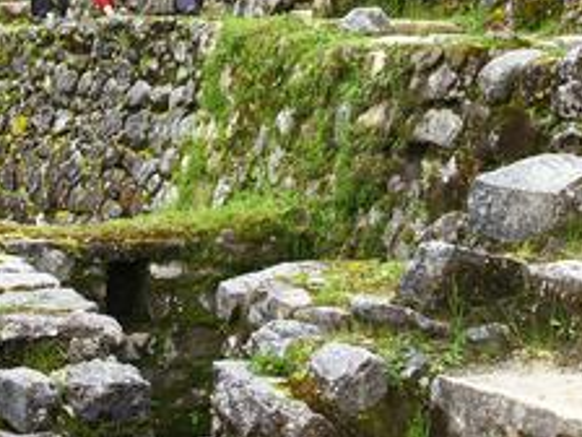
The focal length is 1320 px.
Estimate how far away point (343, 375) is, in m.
3.568
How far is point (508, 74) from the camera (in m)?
5.164
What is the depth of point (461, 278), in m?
3.928
